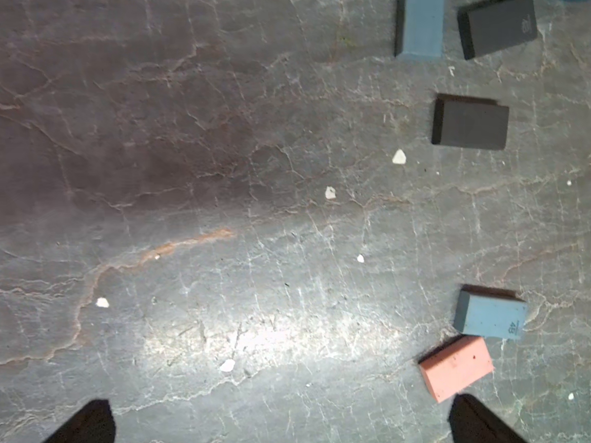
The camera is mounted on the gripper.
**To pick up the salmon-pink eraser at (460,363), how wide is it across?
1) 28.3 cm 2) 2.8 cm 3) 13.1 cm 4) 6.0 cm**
2

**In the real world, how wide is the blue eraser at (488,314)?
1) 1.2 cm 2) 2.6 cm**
2

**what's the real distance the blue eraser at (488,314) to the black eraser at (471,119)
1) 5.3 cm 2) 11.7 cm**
2

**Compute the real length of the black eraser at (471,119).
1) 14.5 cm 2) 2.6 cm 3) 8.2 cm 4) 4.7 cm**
4

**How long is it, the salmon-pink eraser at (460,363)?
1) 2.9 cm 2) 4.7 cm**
2

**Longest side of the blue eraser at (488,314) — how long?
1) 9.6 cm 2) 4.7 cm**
2

